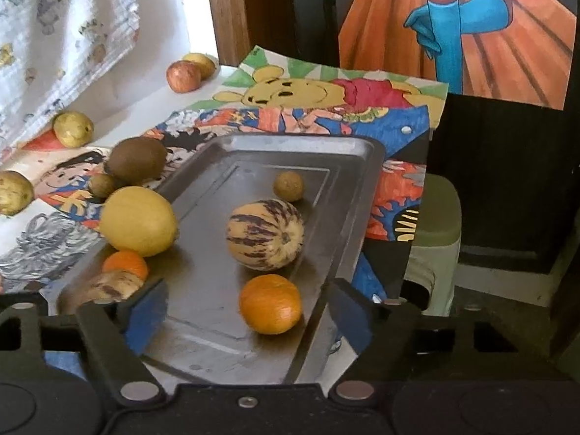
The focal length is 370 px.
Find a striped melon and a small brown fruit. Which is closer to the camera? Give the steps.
Striped melon: at (265, 234), depth ≈ 23.1 cm
Small brown fruit: at (288, 185), depth ≈ 30.7 cm
Depths: 23.1 < 30.7
Answer: striped melon
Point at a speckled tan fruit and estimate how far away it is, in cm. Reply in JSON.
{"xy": [112, 287], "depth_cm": 20.7}
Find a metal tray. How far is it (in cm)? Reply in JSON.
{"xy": [362, 173], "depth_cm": 33.3}
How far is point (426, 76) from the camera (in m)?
0.761
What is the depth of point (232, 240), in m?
0.240
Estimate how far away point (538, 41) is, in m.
0.584
